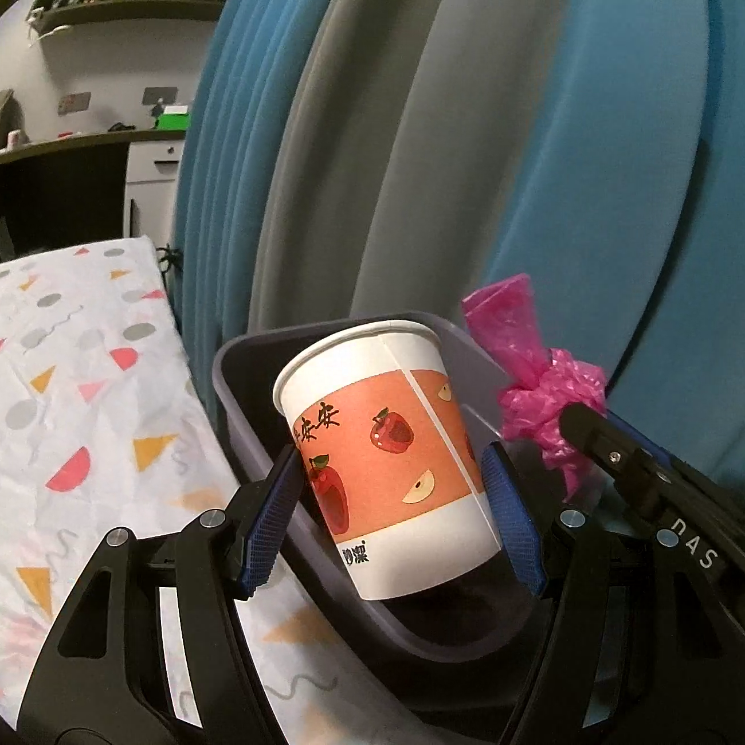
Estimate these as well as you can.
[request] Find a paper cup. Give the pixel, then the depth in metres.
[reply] (391, 446), 0.095 meters
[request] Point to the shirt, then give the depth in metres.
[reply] I don't see any shirt in this image.
